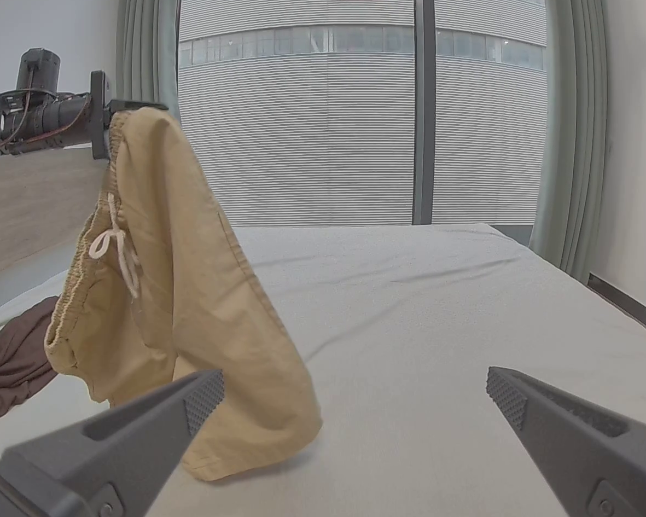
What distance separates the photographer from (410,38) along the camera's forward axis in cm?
122.5

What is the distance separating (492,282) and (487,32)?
4.499ft

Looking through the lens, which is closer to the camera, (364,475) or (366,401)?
(364,475)

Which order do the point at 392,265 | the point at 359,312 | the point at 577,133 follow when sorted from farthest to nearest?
the point at 577,133 > the point at 392,265 > the point at 359,312

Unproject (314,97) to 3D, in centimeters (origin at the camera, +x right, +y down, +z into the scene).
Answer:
(-6.1, -85.3, 136.8)

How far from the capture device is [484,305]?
2.175ft

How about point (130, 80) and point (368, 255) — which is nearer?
point (368, 255)

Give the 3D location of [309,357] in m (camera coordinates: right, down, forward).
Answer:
(-0.029, 0.194, 0.548)

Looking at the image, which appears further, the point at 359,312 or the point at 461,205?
the point at 461,205

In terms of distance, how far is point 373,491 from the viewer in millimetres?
296

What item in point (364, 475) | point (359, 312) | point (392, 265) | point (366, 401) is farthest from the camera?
point (392, 265)

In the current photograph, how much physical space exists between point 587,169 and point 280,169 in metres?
1.746

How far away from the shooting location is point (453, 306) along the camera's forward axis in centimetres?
67.3

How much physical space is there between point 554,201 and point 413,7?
1.349m

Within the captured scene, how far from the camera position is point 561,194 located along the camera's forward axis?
1.198 metres

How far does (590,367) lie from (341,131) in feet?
4.732

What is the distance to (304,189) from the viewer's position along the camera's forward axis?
1.548m

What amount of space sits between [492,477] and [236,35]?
1.912 meters

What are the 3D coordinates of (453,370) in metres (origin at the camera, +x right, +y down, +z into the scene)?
(0.234, 0.210, 0.474)

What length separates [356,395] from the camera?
448 millimetres

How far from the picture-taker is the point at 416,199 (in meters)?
1.475

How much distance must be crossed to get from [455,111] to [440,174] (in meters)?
0.351

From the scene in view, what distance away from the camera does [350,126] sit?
1.417 meters
